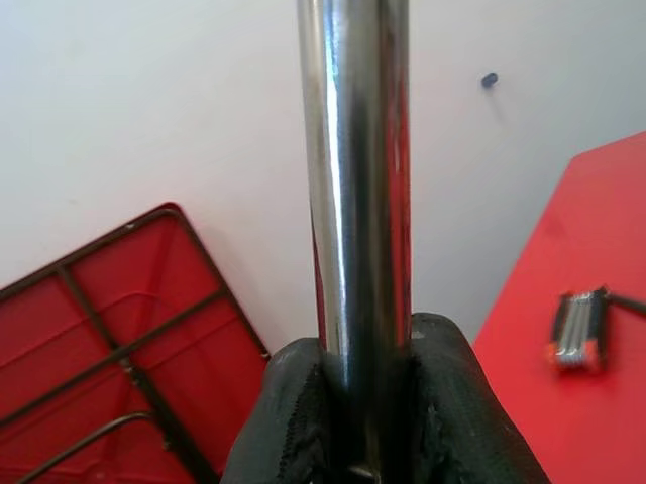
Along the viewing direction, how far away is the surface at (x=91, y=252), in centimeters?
Roughly 84.3 cm from the viewpoint.

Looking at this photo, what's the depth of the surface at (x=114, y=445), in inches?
33.7 in, roughly.

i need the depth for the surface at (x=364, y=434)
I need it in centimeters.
7.4 cm from the camera.

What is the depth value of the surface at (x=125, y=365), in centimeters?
Its depth is about 85.9 cm.

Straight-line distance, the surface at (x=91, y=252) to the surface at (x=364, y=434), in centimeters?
About 90.9 cm.

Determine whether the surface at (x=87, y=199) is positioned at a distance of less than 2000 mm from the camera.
yes

